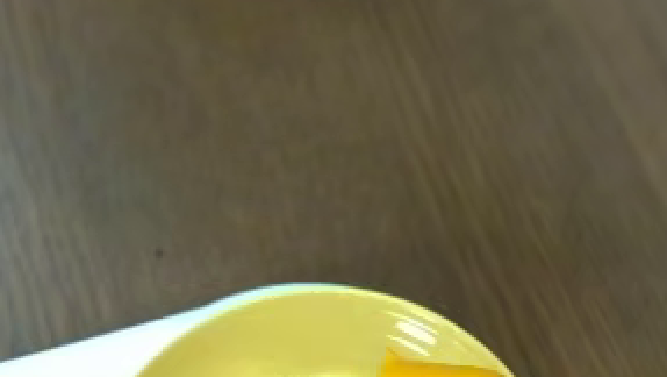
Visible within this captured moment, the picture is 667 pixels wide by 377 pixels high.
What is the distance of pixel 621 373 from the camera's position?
28.2 centimetres

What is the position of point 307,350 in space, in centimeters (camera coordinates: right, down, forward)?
(-0.7, 4.6, 21.4)

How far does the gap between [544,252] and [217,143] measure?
0.144m

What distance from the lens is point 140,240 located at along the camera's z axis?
297mm

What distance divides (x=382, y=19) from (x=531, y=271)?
14.2cm

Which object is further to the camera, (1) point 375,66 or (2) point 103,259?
(1) point 375,66

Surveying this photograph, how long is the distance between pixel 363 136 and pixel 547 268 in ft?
0.316

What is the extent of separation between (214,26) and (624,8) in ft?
0.671

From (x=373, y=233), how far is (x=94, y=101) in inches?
5.18

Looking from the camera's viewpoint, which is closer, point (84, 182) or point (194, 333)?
point (194, 333)

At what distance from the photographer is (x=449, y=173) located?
0.324 meters

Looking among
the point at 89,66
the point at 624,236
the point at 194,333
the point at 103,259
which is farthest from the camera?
the point at 89,66

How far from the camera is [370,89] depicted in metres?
0.344

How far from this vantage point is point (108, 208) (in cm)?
30.4

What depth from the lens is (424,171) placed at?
1.061 feet

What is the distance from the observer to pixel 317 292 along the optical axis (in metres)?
0.196

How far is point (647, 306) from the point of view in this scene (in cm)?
29.8

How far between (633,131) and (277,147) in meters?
0.163

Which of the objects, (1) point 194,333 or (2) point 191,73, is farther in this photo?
(2) point 191,73

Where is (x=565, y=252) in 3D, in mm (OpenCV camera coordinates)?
(97, 27, 308)

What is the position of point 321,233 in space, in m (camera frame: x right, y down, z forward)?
(-0.004, 0.018, 0.304)

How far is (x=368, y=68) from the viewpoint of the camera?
350mm

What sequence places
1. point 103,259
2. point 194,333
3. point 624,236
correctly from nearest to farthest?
point 194,333
point 103,259
point 624,236
